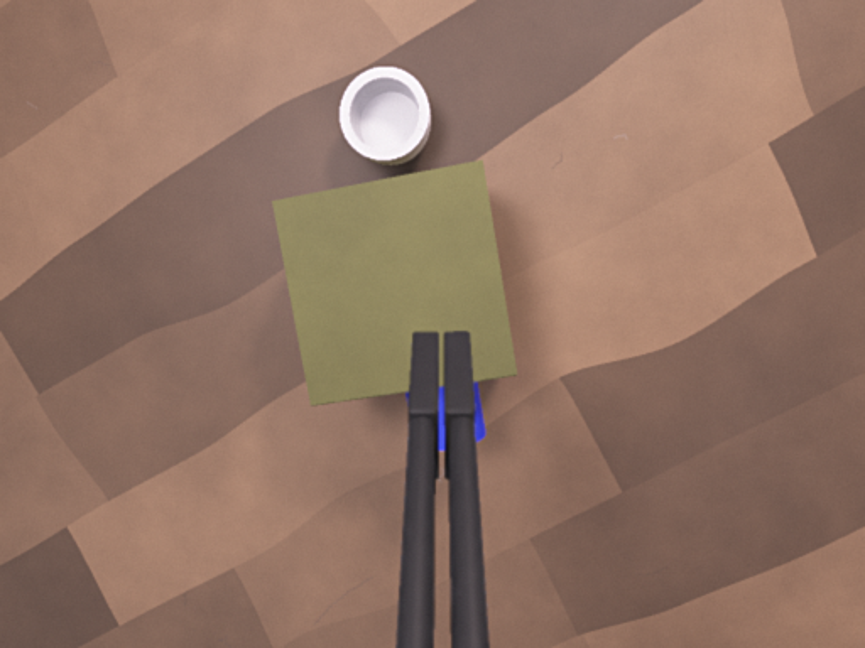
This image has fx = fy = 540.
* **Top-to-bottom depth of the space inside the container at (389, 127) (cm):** 1.5
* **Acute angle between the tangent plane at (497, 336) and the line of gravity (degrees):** 90
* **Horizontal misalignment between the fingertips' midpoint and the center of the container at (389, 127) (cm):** 9.4
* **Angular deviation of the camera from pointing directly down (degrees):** 7
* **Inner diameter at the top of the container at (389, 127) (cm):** 2.9
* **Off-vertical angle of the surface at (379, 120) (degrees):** 90
